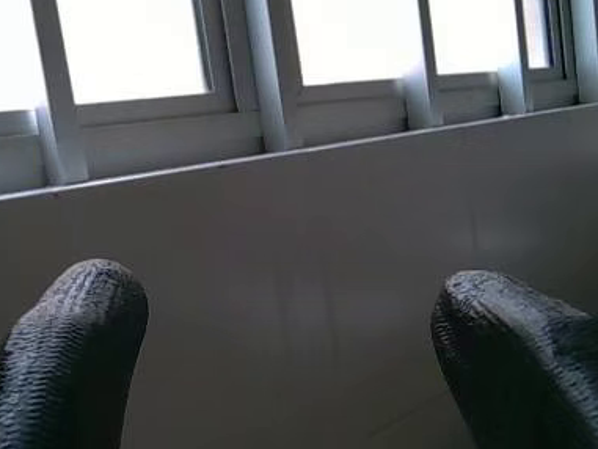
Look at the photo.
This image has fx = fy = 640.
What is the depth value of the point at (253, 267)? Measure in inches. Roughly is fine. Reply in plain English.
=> Somewhere near 17 inches.
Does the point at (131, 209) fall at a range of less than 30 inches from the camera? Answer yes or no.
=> yes
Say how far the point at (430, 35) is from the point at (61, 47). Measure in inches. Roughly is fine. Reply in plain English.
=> The distance is about 15 inches.
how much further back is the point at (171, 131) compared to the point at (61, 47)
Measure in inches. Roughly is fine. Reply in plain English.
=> It's 4 inches farther away.
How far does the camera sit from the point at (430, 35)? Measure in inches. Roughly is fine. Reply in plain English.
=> I'd say 25 inches.
